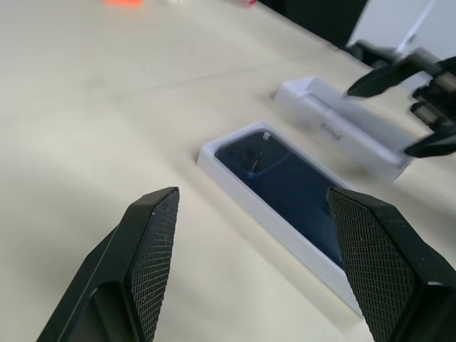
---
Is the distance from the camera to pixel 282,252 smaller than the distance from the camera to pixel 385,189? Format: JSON {"result": true}
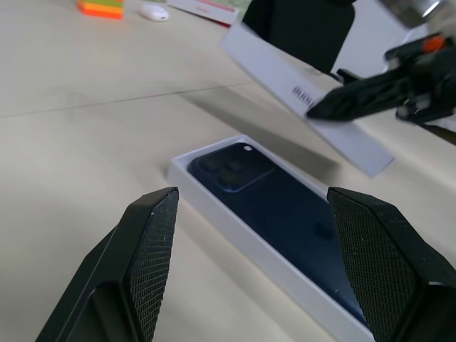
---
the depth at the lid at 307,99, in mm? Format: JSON {"result_mm": 238}
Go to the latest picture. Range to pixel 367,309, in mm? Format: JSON {"result_mm": 75}
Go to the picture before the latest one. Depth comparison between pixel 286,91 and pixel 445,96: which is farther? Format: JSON {"result": "pixel 286,91"}
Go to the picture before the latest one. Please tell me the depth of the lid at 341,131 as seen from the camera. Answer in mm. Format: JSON {"result_mm": 321}
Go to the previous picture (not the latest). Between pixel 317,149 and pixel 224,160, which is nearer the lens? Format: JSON {"result": "pixel 224,160"}
